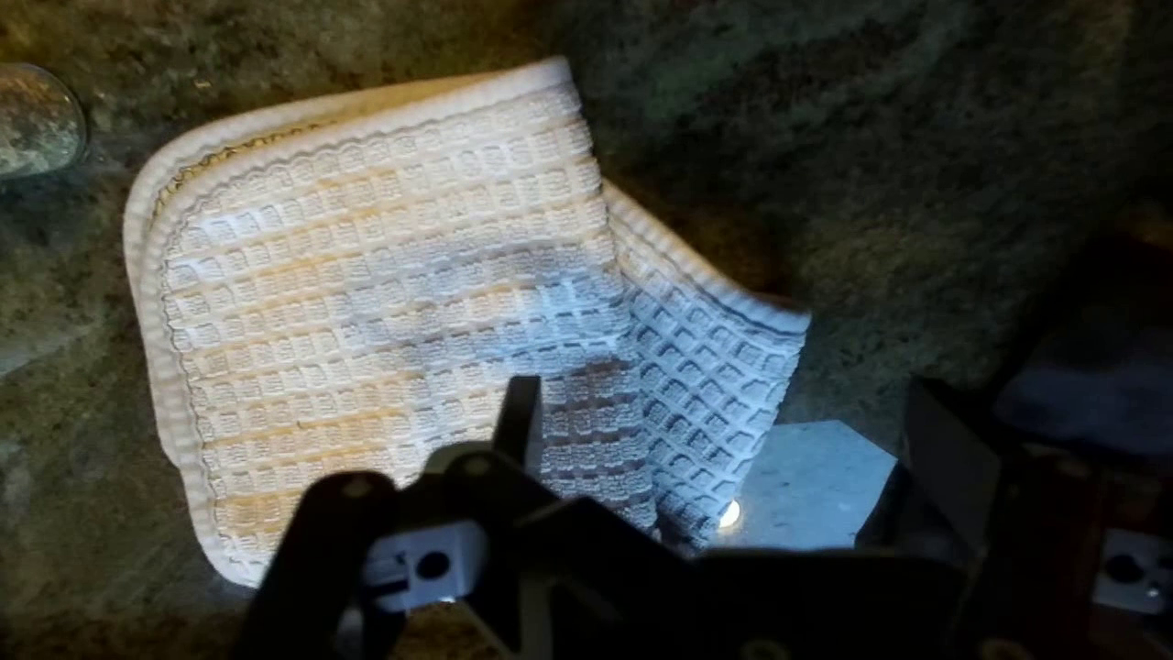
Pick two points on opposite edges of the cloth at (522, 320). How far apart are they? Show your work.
Real size ≈ 25.1 cm
Edge pixels: (149, 384), (736, 284)
Size in pixels = √((736 - 149)² + (384 - 284)²) = 595 px
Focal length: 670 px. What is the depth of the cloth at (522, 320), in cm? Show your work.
Depth = focal length × real size / size in pixels = 670 × 25.1 / 595 = 28.3 cm
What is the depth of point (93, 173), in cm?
29.2
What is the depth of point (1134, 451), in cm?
27.8
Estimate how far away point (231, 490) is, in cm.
28.5
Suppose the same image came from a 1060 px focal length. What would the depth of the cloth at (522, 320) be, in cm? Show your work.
Depth = focal length × real size / size in pixels = 1060 × 25.1 / 595 = 44.7 cm
